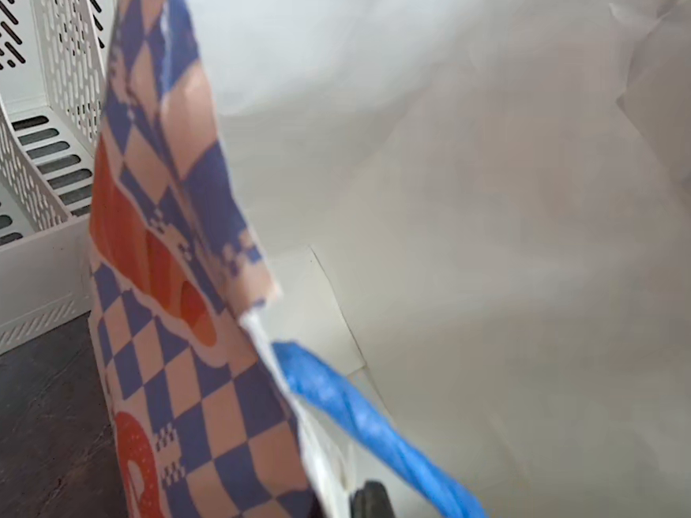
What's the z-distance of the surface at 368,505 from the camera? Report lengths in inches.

That's 3.4in.

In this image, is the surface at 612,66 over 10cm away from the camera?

yes

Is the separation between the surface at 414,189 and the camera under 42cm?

yes

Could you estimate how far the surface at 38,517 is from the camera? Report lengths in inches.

Roughly 12.8in.

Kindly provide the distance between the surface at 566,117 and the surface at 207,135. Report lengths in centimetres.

I'd say 19.4cm.

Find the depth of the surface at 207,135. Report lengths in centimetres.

The surface at 207,135 sits about 7.7cm away.

